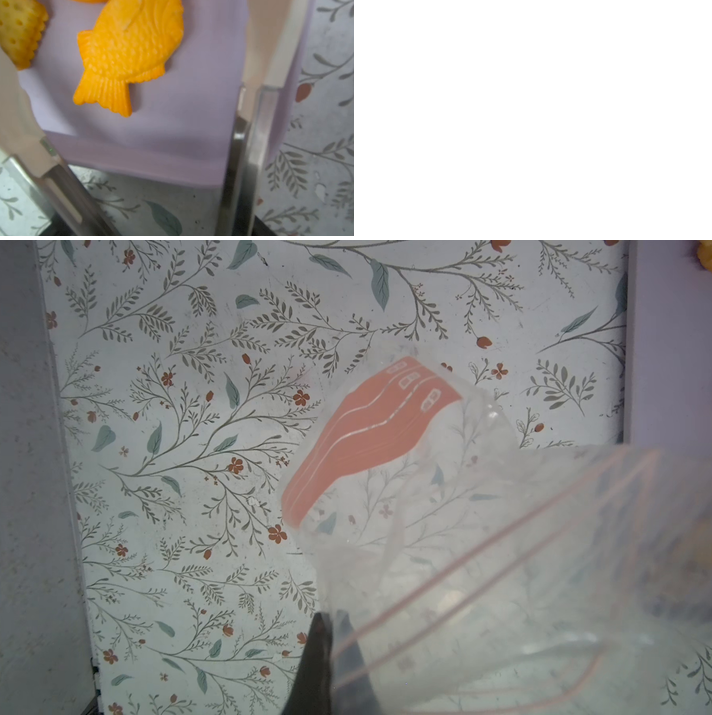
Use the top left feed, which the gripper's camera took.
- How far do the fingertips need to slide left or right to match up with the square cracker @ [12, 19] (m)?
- It comes to 0.07 m to the left.
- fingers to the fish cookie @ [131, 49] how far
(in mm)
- 80 mm in a straight line.
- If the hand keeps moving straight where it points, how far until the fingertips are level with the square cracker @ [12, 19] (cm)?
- About 3 cm, forward only.
